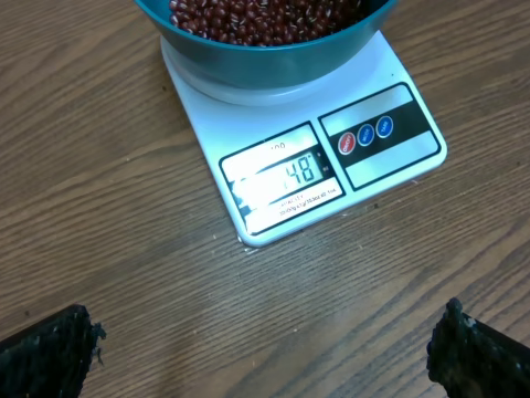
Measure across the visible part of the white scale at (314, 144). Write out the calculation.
Real size ≈ 15.0 cm
Edge pixels: (202, 147), (399, 62)
Apparent size = √((399 − 202)² + (147 − 62)²) = 215 px
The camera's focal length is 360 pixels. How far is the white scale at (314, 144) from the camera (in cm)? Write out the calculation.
Depth = focal length × real size ÷ apparent size = 360 × 15.0 ÷ 215 = 25.1 cm
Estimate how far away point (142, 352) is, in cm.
22.4
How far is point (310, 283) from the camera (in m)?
0.232
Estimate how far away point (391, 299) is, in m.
0.228
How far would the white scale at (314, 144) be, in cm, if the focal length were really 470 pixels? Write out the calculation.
Depth = focal length × real size ÷ apparent size = 470 × 15.0 ÷ 215 = 32.8 cm
